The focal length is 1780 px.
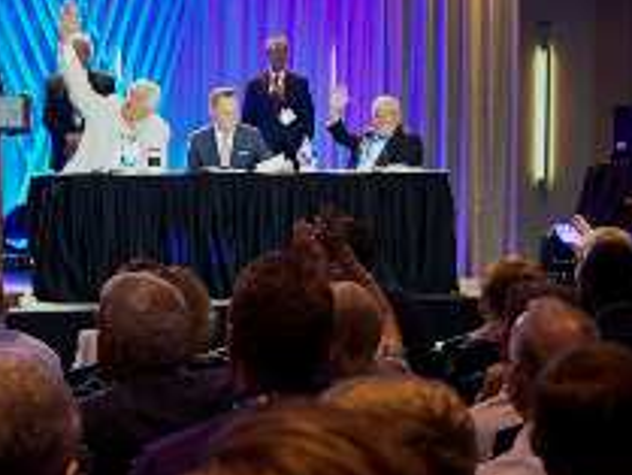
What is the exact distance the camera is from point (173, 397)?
3543 mm

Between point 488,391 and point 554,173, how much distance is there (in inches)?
391

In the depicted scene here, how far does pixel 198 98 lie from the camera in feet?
38.8

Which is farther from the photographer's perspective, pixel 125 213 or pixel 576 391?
pixel 125 213

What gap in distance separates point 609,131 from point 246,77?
3.41m

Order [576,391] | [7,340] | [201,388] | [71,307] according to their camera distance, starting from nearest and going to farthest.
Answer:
[576,391]
[201,388]
[7,340]
[71,307]

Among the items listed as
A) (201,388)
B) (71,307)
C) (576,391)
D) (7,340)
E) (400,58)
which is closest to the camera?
(576,391)

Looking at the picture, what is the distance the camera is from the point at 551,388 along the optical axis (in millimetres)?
2417

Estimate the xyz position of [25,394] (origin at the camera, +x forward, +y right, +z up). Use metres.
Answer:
(2.09, -0.34, -0.19)

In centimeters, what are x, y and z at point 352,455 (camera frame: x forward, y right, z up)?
(111, 2, -14)

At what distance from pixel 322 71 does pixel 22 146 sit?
2.02 metres

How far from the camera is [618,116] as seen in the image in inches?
471

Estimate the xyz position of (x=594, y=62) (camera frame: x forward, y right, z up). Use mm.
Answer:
(13793, 2141, 1346)

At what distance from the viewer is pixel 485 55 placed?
39.0 feet

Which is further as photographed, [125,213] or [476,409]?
[125,213]

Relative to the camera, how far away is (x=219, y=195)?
9170mm

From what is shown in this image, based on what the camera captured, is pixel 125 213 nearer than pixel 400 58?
Yes

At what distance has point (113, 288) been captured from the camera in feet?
12.0

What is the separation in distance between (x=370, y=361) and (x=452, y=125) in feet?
26.8

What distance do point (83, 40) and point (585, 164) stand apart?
209 inches

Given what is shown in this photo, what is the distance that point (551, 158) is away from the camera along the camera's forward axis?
1383 centimetres

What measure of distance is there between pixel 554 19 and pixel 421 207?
14.8 ft

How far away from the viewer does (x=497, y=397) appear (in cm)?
377
